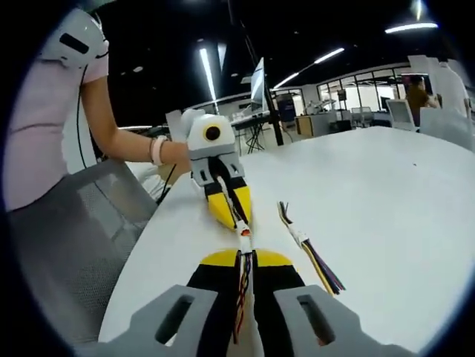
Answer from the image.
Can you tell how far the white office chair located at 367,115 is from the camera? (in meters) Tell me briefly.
3.335 m, roughly.
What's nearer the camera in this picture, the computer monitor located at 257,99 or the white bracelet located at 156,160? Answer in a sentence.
The white bracelet is closer.
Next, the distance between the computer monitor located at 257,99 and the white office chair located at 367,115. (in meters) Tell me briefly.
Approximately 4.864 m.
